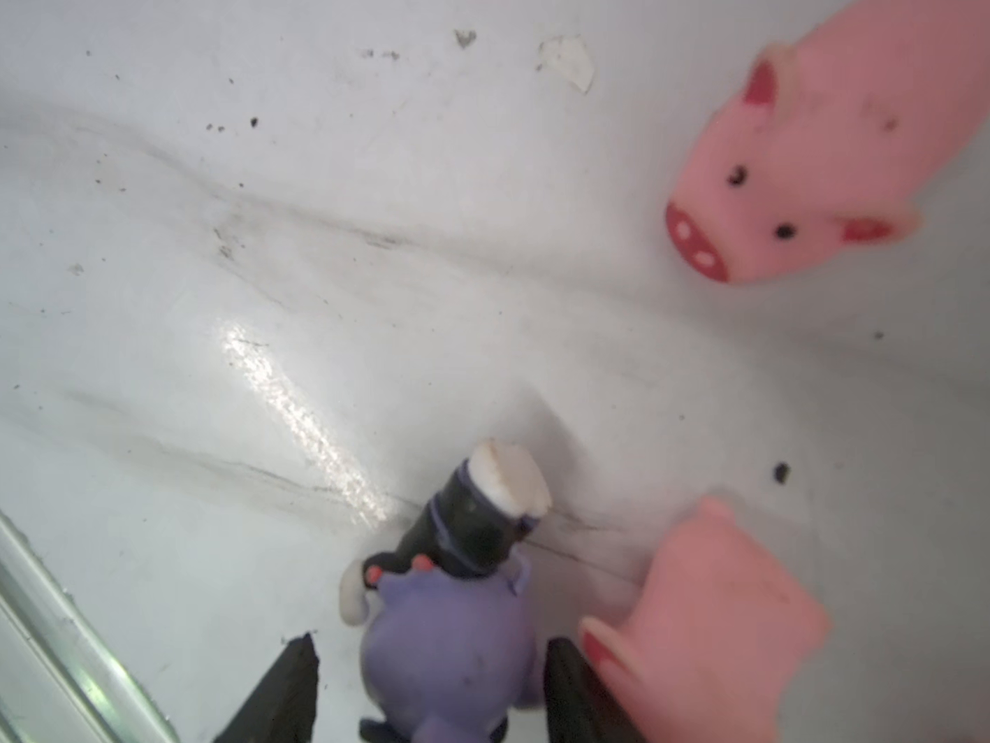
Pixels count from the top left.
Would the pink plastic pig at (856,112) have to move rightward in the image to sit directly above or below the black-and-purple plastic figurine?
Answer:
no
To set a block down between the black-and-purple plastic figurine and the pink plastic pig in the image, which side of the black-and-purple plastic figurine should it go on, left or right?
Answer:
right
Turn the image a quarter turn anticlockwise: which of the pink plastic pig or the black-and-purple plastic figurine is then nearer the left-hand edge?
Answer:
the pink plastic pig
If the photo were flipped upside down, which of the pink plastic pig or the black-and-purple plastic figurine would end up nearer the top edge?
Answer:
the black-and-purple plastic figurine
